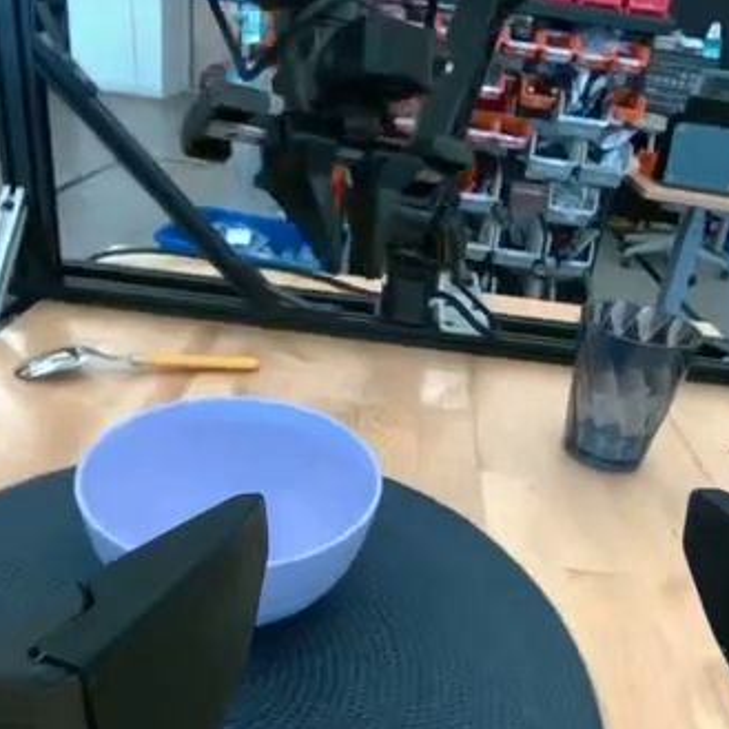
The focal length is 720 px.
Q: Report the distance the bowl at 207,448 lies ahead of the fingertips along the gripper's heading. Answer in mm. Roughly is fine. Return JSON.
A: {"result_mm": 284}
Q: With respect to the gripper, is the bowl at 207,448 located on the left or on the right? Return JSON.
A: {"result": "left"}
